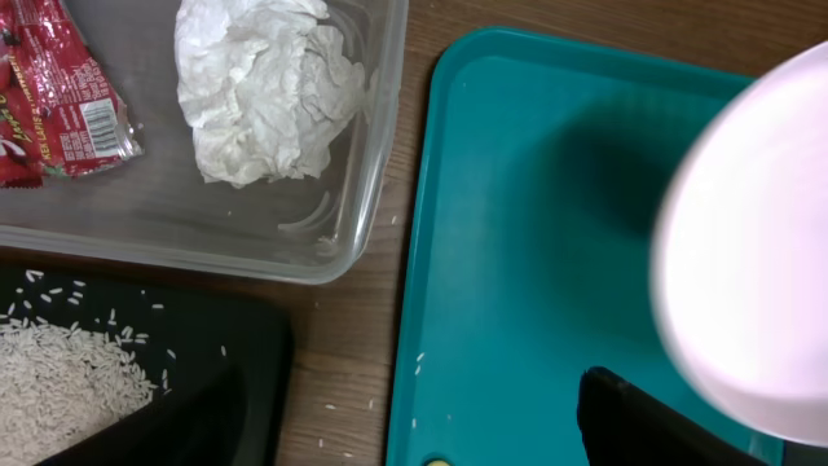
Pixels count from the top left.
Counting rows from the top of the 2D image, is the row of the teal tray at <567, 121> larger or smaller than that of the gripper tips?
smaller
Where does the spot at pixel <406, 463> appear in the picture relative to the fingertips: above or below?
below
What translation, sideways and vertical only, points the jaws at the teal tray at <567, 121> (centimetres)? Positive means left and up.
[-10.9, +1.3]
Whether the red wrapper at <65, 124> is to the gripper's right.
no
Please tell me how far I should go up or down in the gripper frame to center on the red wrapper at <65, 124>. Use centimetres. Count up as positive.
+2.3
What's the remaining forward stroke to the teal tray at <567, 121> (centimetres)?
23.6
